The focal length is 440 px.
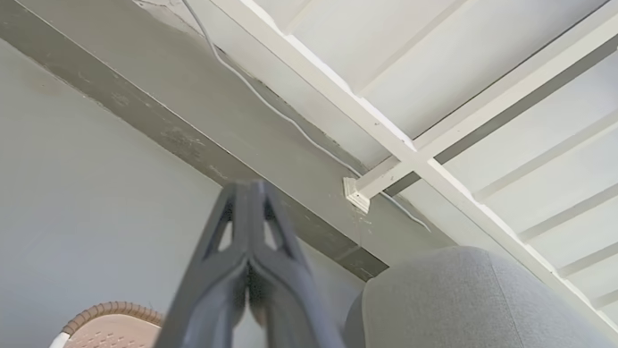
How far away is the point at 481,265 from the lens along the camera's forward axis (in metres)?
0.668

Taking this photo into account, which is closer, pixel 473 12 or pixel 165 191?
pixel 165 191

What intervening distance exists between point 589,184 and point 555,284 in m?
0.260

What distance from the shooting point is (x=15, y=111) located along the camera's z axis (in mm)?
555

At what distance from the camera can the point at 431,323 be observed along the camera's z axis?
630 mm

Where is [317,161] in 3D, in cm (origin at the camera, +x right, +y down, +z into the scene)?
(1.6, -2.9, 99.8)

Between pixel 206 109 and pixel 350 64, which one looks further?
pixel 350 64

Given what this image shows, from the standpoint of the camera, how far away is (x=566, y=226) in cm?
113.2

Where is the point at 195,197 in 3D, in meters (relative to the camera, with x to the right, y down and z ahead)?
(-0.198, 0.040, 0.739)

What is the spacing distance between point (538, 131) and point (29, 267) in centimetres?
110.5

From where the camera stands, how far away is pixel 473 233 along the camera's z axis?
134.7 cm

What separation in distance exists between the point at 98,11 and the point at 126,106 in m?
0.187

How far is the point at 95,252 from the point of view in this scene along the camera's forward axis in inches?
20.99

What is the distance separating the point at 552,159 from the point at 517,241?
22.7cm

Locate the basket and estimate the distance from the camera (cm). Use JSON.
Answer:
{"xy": [107, 342], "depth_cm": 40.4}

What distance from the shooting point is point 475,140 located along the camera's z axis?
1147 millimetres

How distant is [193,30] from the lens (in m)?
0.933

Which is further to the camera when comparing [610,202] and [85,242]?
[610,202]
